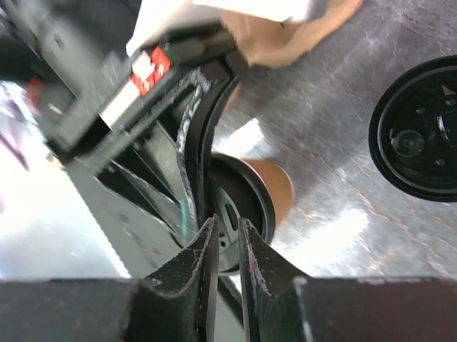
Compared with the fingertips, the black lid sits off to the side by 5.2in to the right.
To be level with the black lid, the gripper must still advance 2.9in.
